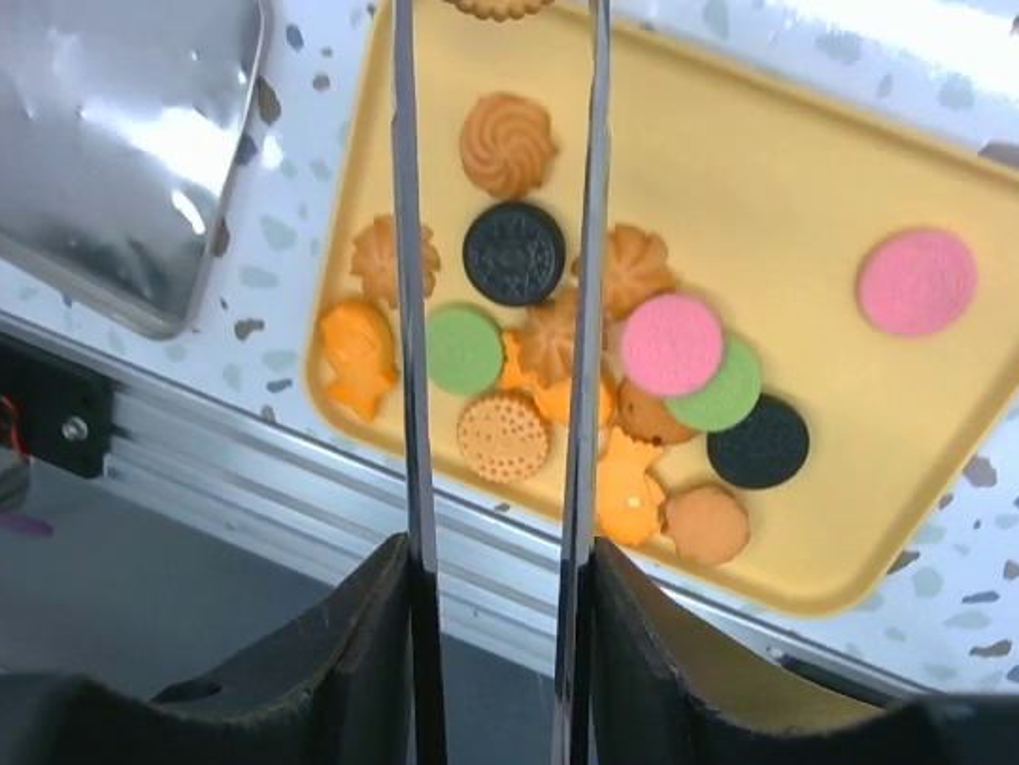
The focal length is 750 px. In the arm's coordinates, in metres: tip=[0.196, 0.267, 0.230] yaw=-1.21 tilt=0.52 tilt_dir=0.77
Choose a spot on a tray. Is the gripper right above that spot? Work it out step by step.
Tray: pixel (768, 187)
Where the gripper would land: (608, 325)
Gap right in the picture ≈ 0.063 m
Gap up in the picture ≈ 0.060 m
Picture right, in the arm's axes = (cos(yaw), sin(yaw)) = (cos(-1.21), sin(-1.21)) = (0.353, -0.936)
Picture up, in the arm's axes = (-sin(yaw), cos(yaw)) = (0.936, 0.353)
Move = gap right × picture right + gap up × picture up = 0.063 × (0.353, -0.936) + 0.060 × (0.936, 0.353) = (0.078, -0.038) m
New position = tip + move = (0.196, 0.267) + (0.078, -0.038) = (0.274, 0.229) m
Distance to move = √(0.078² + (-0.038)²) = 0.087 m
Lined up (within 0.02 m)? 0.087 ≥ 0.02, so no
